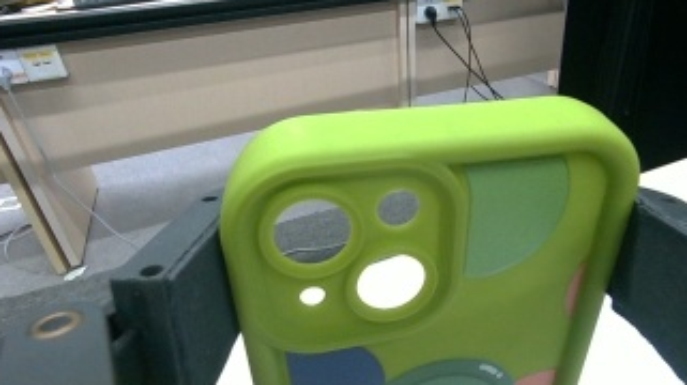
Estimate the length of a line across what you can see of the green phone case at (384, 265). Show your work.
Physical span ~ 7.3 cm
Opposite edges: (227, 265), (613, 265)
Span in pixels = 613 - 227 = 386 px
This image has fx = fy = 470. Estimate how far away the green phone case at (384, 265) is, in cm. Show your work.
Distance from the camera = focal length * physical span / span in pixels = 470 * 7.3 / 386 = 8.9 cm
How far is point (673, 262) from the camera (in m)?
0.079
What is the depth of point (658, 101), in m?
1.326
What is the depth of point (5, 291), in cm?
138.6
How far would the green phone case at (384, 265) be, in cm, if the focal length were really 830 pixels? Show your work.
Distance from the camera = focal length * physical span / span in pixels = 830 * 7.3 / 386 = 15.7 cm
